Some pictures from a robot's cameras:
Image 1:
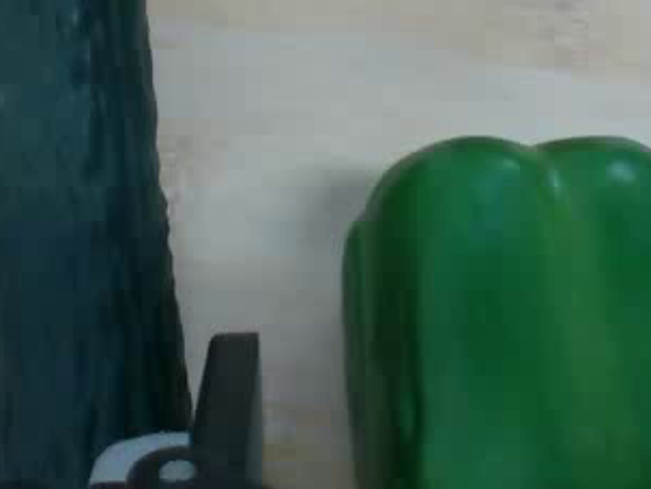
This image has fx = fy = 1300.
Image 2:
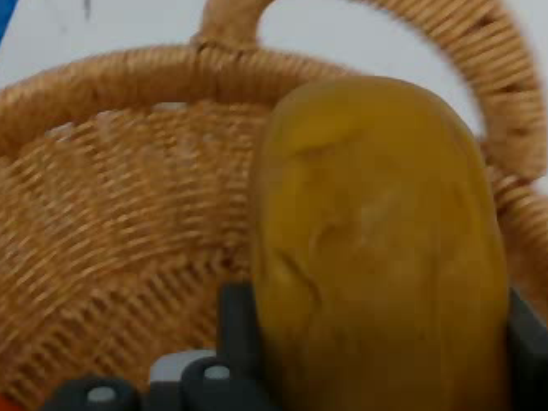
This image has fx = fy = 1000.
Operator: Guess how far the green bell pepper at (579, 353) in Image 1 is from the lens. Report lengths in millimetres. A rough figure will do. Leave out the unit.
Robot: 188
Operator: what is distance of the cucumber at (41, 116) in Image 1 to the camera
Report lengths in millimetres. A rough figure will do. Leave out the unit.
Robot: 215
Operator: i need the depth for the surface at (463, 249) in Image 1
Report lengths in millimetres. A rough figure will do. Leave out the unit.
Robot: 192
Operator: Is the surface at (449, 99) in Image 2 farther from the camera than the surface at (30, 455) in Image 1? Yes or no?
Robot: yes
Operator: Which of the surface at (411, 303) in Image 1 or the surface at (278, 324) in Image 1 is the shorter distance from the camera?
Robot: surface at (411, 303) in Image 1
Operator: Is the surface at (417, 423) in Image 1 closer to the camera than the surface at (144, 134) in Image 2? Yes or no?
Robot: yes
